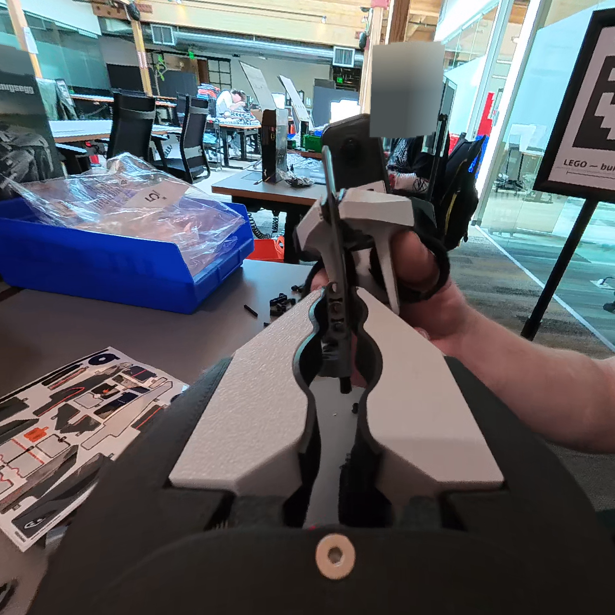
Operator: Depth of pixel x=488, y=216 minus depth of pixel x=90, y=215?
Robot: 334.9 centimetres
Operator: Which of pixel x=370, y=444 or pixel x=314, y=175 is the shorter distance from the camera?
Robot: pixel x=370, y=444
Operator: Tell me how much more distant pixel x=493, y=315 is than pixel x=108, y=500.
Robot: 198.6 centimetres
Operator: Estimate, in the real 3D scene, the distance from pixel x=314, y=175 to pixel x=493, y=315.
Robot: 144.5 centimetres
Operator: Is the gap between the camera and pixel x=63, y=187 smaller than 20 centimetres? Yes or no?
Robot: no
